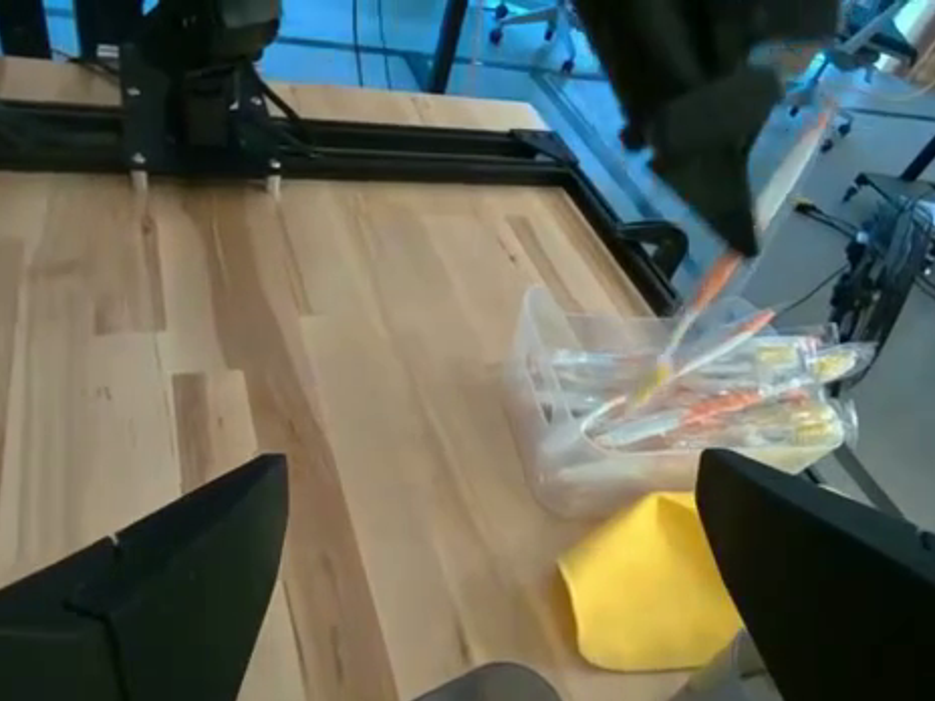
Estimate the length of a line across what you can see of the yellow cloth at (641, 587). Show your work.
True size ~ 8.6 cm
Opposite edges: (615, 519), (672, 668)
Size in the image = sqrt((672 - 615)**2 + (668 - 519)**2) = 160 px
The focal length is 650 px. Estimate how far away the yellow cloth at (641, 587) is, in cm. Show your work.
Depth = focal length * true size / size in the image = 650 * 8.6 / 160 = 34.9 cm
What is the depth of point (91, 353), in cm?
40.6
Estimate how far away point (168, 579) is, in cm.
6.7
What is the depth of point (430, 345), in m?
0.489
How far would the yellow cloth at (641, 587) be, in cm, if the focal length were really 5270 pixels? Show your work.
Depth = focal length * true size / size in the image = 5270 * 8.6 / 160 = 283.3 cm
